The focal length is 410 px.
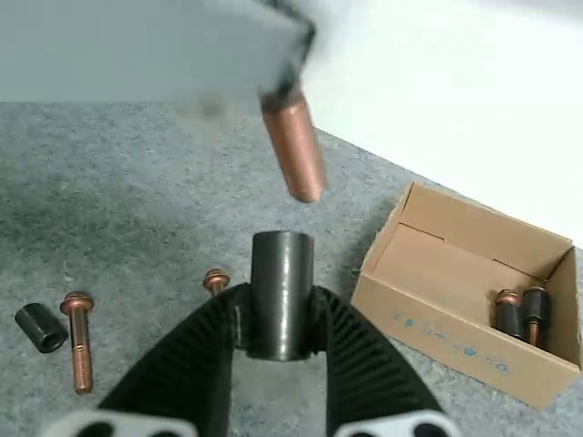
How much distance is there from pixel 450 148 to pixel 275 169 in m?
0.210

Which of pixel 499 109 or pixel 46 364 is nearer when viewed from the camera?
pixel 46 364

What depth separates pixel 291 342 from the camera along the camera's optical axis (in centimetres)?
11.1

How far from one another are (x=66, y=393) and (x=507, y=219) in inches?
14.67

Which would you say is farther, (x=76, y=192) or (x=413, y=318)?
(x=76, y=192)

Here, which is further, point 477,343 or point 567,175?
point 567,175

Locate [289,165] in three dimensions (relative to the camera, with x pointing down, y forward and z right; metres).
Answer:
(-0.012, 0.088, -0.003)

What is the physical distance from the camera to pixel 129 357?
276mm

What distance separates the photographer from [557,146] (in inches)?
16.73

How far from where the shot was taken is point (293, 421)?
258 mm

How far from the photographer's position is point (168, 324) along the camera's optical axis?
0.300 m

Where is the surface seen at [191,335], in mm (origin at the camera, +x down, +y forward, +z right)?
(27, 97, -26)

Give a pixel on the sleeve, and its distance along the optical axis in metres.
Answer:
(282, 289), 0.112 metres

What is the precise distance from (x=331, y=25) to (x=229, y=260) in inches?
13.23

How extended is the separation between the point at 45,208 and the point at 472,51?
0.452m

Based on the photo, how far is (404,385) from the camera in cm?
8.5

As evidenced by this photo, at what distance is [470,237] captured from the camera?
0.406m

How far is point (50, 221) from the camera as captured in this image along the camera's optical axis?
367 millimetres
